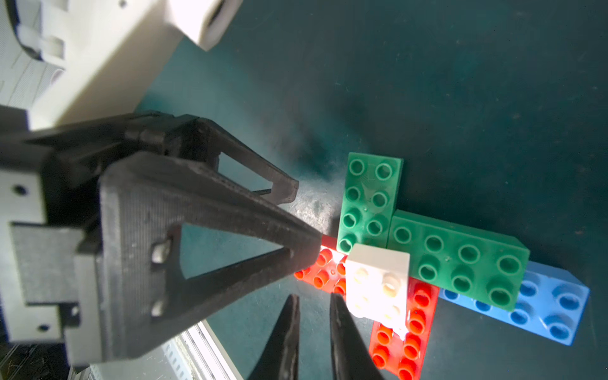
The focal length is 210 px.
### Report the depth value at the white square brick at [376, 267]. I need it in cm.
Its depth is about 11.7 cm.

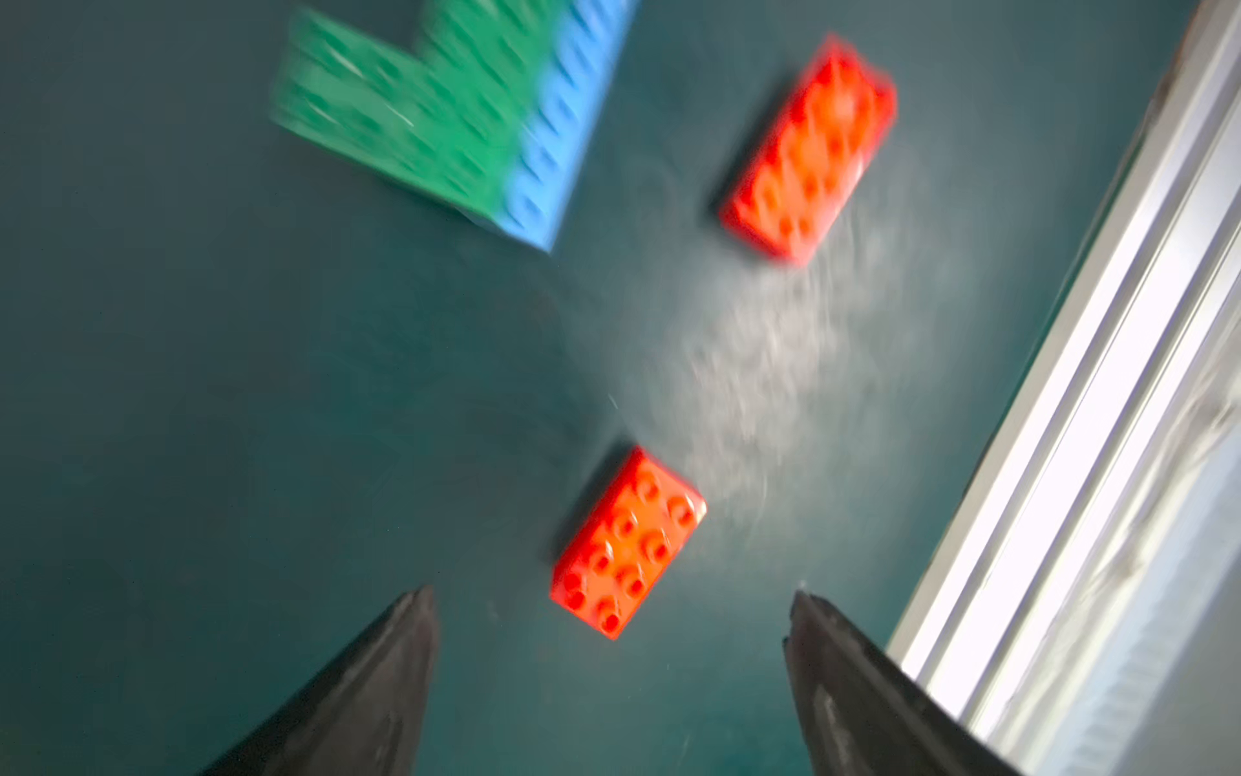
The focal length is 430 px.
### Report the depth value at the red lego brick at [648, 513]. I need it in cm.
Its depth is about 16.9 cm.

